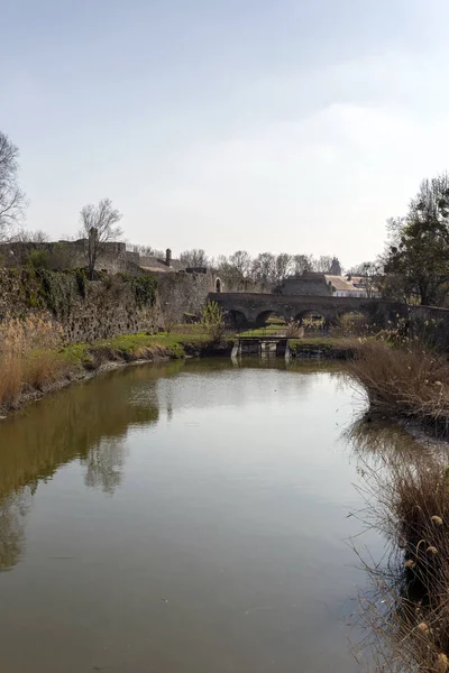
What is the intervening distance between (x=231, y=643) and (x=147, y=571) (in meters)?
1.65

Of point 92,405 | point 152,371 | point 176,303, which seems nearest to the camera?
point 92,405

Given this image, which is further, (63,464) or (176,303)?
(176,303)

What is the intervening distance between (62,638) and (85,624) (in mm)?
292

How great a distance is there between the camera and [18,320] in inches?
756

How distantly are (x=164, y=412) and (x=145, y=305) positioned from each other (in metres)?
19.5

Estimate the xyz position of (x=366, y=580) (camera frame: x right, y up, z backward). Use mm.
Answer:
(1510, -2596, -6922)

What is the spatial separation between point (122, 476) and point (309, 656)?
5.71m

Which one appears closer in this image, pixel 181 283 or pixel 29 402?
pixel 29 402

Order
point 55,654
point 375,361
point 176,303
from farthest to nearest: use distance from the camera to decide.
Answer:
point 176,303
point 375,361
point 55,654

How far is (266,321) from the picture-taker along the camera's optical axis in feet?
178

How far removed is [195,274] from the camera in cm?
4638

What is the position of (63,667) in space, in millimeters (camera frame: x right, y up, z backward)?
(-1347, -2775, -5445)

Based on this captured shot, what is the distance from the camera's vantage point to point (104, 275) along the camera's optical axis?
3192 centimetres

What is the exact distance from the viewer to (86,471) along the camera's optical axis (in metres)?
11.2

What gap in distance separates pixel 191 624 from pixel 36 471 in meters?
5.93

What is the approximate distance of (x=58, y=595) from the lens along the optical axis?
6625 millimetres

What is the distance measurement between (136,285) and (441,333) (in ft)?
60.0

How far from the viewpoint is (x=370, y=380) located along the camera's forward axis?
48.3 ft

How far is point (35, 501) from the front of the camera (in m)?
9.53

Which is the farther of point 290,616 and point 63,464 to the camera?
point 63,464

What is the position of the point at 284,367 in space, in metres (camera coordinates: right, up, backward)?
(2.60, -1.34, -28.16)

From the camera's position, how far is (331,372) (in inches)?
1019
